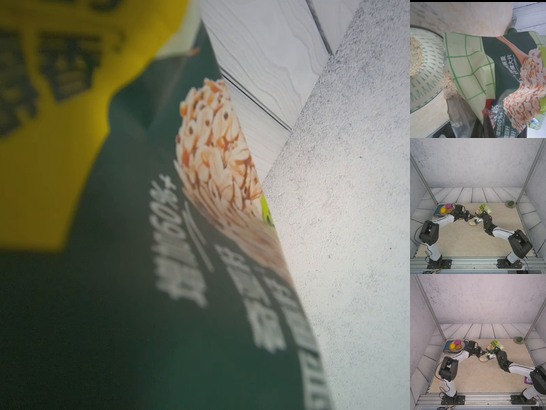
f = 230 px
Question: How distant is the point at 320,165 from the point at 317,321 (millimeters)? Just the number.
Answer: 328

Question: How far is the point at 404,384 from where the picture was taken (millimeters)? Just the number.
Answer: 466

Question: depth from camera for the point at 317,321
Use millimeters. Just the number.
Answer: 499

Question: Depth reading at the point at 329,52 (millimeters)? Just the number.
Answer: 389

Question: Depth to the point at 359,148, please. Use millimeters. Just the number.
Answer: 408

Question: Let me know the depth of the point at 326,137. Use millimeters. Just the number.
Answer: 422

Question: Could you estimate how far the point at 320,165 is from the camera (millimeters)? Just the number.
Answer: 434

